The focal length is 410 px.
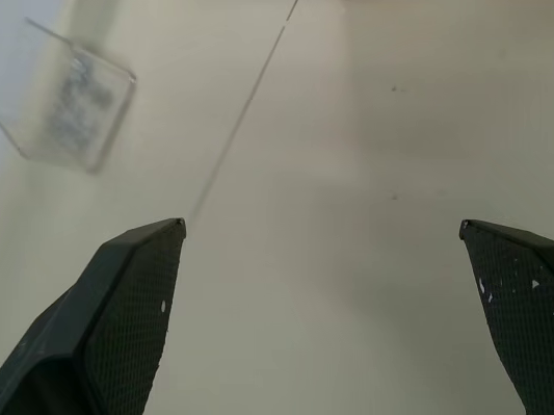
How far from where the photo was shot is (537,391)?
0.071 meters

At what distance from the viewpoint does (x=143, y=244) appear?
0.077 m

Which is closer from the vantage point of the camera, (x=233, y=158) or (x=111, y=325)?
(x=111, y=325)

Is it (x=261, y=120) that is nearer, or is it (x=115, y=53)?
(x=261, y=120)

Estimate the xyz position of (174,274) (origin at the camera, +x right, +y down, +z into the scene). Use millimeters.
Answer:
(-23, 15, 93)

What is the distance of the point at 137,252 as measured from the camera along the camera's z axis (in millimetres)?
74

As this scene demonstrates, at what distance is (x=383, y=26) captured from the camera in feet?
0.639

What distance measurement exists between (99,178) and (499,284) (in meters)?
0.324

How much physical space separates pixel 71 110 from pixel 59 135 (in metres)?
0.027

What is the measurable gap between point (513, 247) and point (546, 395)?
2.7cm

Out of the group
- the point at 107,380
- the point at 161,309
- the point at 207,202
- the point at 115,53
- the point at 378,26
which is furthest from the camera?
the point at 115,53

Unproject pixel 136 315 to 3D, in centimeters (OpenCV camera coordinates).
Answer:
(-2.4, 1.9, 7.1)

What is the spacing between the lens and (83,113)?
366mm

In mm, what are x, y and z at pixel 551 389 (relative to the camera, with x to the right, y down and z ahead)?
(46, 31, 68)

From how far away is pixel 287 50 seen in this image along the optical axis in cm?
23.1

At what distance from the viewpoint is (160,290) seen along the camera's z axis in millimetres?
83

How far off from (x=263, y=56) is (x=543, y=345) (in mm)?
213

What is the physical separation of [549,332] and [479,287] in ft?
0.081

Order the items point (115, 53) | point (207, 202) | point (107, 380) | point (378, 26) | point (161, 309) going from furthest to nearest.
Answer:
point (115, 53)
point (207, 202)
point (378, 26)
point (161, 309)
point (107, 380)

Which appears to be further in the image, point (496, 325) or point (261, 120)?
point (261, 120)

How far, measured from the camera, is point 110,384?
0.063m

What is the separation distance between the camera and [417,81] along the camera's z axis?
0.179 m
